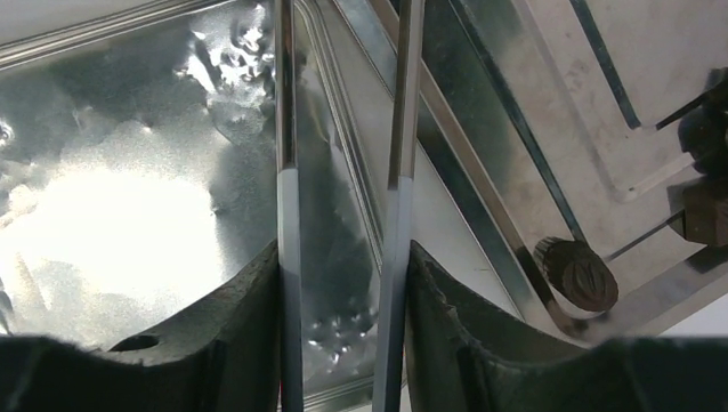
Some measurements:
Verify: the spot at (475,358) has smaller depth from the camera than the spot at (245,292).
Answer: Yes.
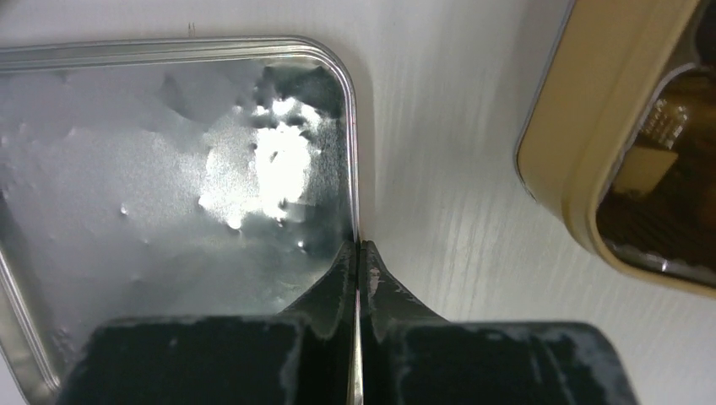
Verify: the spot at (597,222) has smaller depth from the camera than the spot at (87,116).
Answer: Yes.
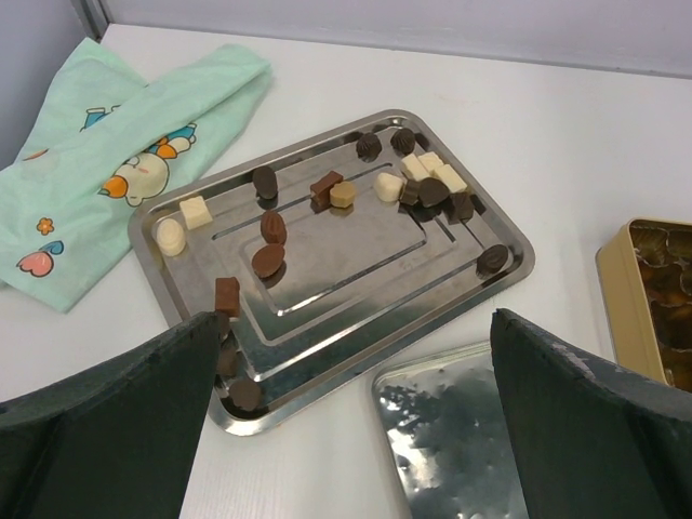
Verify: the spot at (258,84) has smaller depth from the camera than the spot at (378,44).
Answer: Yes.
